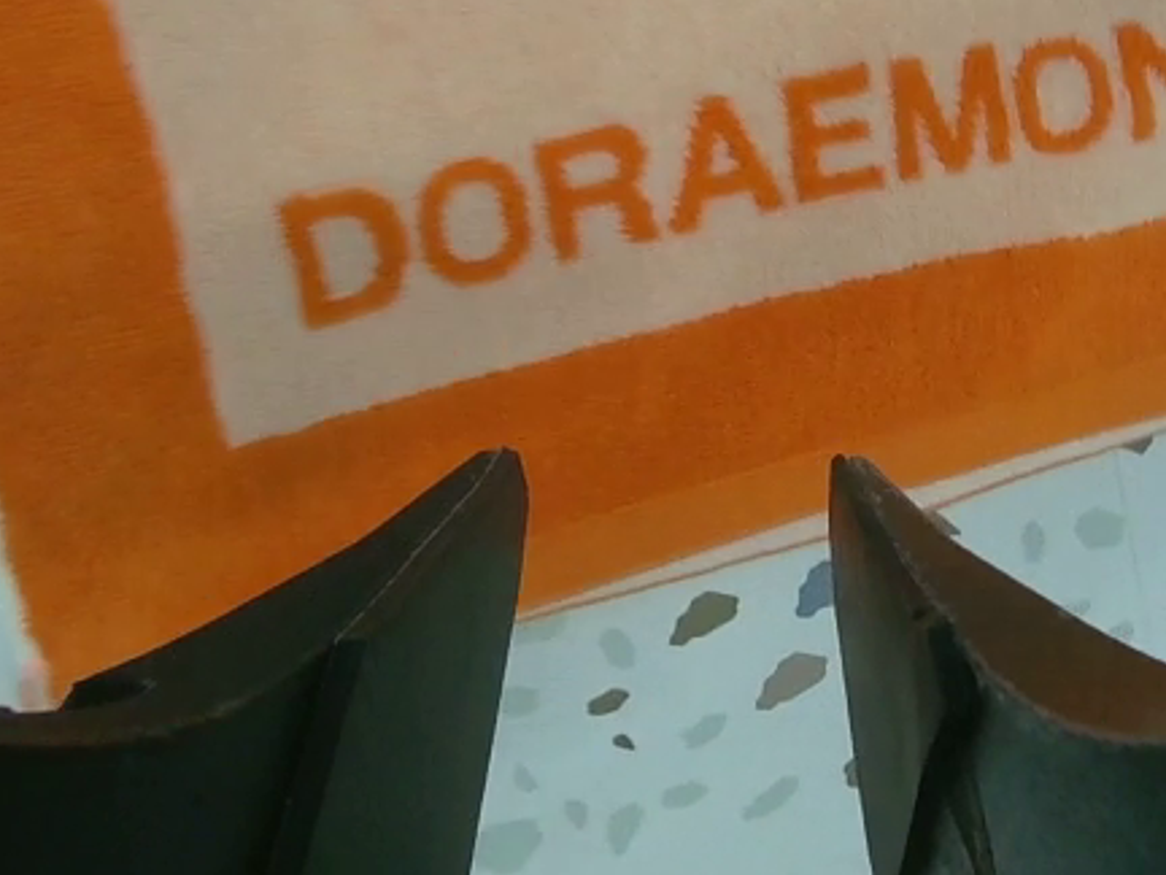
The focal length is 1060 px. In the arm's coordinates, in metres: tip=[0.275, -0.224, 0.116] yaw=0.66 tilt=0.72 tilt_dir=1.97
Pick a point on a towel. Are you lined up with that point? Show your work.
Towel: pixel (678, 74)
Going straight down, the gripper lands at: (600, 353)
Error right in the image ~ 0.017 m
Error up in the image ~ 0.060 m
Image right, in the arm's axes = (cos(yaw), sin(yaw)) = (cos(0.66), sin(0.66)) = (0.790, 0.613)
Image up, in the arm's axes = (-sin(yaw), cos(yaw)) = (-0.613, 0.790)
Move = error right * image right + error up * image up = 0.017 * (0.790, 0.613) + 0.060 * (-0.613, 0.790) = (-0.023, 0.058) m
New position = tip + move = (0.275, -0.224) + (-0.023, 0.058) = (0.252, -0.166) m
Distance to move = sqrt((-0.023)**2 + 0.058**2) = 0.062 m
Lined up (within 0.02 m)? 0.062 >= 0.02, so no
